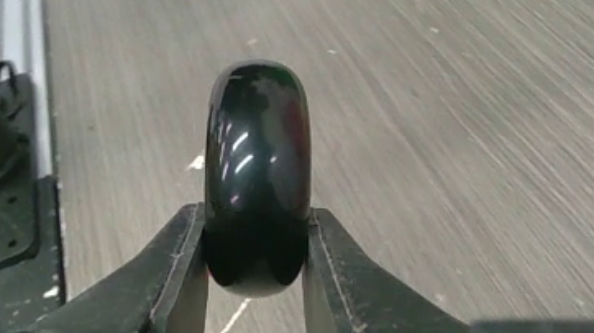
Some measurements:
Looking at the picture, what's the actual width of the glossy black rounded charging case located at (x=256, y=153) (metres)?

0.020 m.

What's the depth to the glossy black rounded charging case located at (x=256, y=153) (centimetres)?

12.0 cm.

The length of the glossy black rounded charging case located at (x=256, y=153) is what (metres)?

0.047 m.

